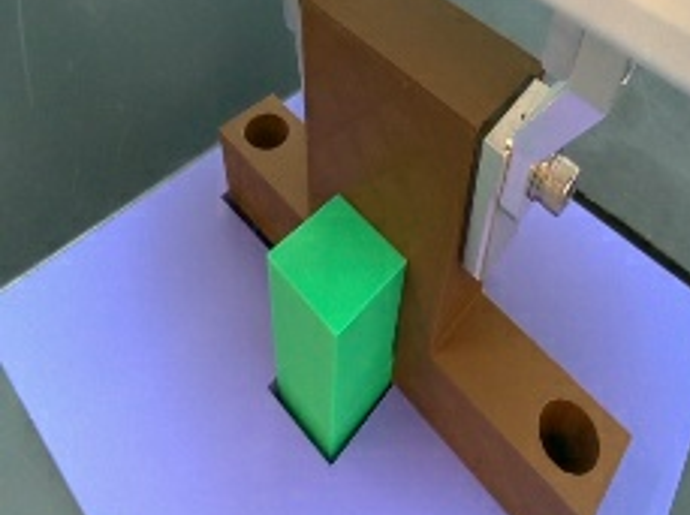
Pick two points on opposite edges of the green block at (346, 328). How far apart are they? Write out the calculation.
Real size ≈ 3.9 cm
Opposite edges: (272, 328), (393, 328)
Size in pixels = 393 - 272 = 121 px
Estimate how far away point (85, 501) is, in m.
0.15
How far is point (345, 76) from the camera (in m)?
0.13
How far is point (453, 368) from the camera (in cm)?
15.2
